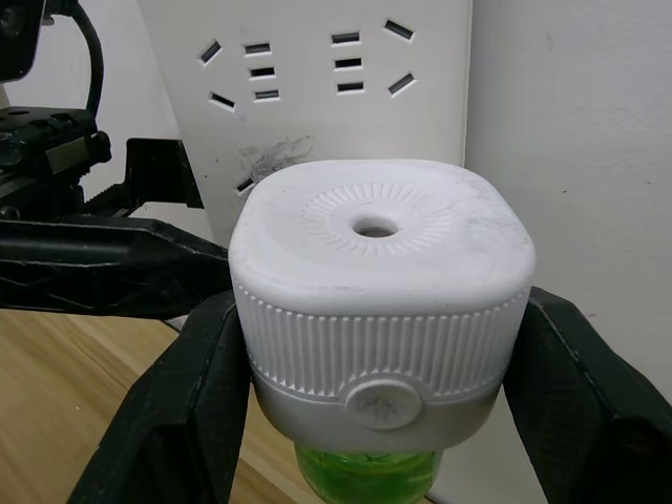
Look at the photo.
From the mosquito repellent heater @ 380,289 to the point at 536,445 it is 4.4 cm.
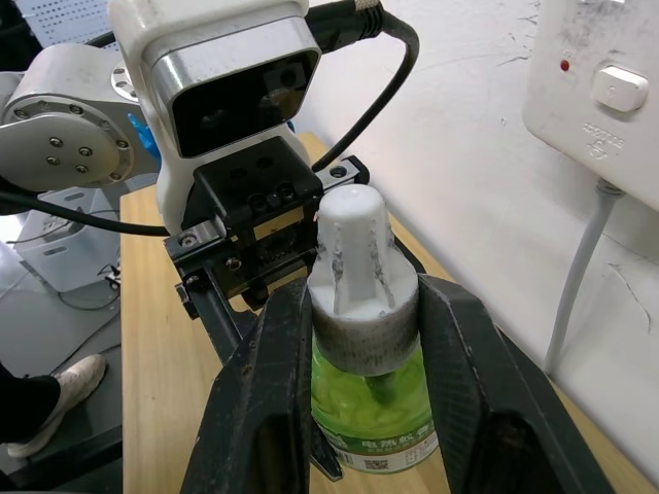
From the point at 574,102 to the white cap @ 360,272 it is 13.3 cm.
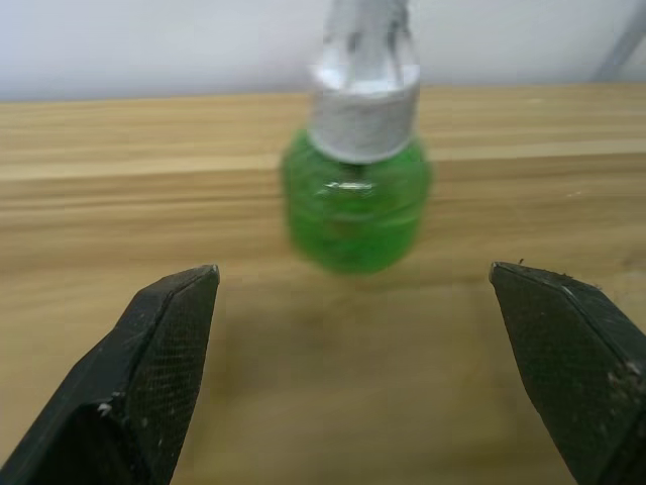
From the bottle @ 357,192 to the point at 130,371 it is 6.5 cm.
